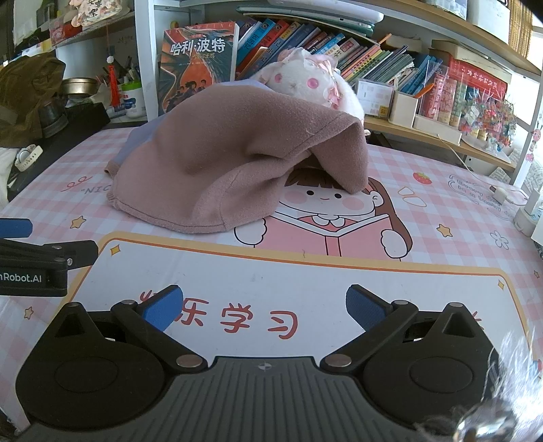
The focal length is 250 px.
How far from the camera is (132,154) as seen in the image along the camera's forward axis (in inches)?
12.75

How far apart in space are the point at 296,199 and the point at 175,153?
177 millimetres

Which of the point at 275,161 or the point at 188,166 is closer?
the point at 275,161

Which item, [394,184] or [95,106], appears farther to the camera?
[95,106]

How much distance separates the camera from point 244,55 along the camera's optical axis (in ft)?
1.516

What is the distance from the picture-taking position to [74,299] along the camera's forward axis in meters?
0.188

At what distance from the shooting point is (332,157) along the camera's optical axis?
27.9 cm

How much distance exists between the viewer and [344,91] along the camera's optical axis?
0.359 meters

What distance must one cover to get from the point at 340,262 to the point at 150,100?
519 millimetres

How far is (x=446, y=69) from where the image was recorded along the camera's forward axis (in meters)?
0.374

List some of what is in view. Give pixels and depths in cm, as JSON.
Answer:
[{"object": "white plush toy", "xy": [305, 81], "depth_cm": 35.5}, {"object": "cartoon girl", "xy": [335, 211], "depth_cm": 29.4}]

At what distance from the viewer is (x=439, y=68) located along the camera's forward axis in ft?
1.237

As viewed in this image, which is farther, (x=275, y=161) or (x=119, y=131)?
(x=119, y=131)

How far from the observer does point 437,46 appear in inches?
15.68

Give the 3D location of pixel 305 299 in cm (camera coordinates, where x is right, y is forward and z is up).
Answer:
(3.6, 20.5, -6.1)

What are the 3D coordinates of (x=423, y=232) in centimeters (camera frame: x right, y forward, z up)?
(19.9, 26.8, -0.8)

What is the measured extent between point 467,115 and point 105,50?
1158 mm
